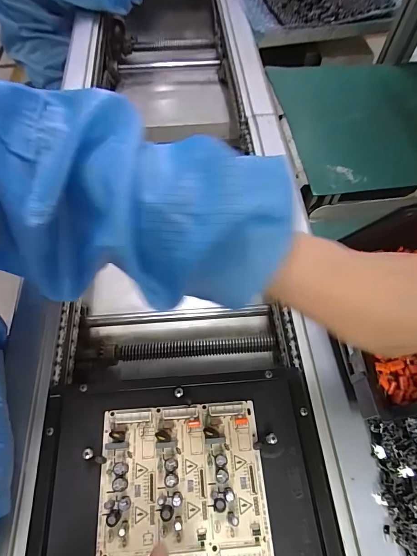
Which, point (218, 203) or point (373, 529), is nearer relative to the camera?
point (218, 203)

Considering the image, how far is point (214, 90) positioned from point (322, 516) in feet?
2.40

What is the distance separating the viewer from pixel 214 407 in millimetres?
283

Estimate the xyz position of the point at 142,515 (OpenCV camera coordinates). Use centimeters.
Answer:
(-5.4, 19.2, 24.1)

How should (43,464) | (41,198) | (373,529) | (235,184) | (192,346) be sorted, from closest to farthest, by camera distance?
(235,184), (41,198), (373,529), (43,464), (192,346)

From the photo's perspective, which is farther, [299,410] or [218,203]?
[299,410]

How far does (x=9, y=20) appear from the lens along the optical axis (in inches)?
29.20

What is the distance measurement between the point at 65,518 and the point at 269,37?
0.70 metres

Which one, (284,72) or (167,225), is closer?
(167,225)

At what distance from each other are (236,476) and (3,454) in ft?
0.59

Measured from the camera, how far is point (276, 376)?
0.960 ft

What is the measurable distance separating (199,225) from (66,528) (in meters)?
0.27

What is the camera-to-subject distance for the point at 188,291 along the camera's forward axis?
22.8 cm

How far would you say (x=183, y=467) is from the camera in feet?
0.85

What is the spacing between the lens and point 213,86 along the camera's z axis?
0.69m

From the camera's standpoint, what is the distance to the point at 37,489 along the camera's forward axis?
0.25 meters

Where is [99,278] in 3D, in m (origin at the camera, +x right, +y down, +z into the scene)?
(-0.156, 0.002, 0.451)

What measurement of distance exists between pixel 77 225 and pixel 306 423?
244 millimetres

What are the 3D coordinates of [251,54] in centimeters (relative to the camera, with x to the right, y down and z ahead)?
(6.8, -35.5, 54.4)

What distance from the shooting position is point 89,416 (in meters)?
0.28

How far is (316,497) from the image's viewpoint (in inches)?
9.86

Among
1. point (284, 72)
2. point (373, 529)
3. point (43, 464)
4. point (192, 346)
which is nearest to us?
point (373, 529)

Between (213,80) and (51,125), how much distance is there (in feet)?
1.87
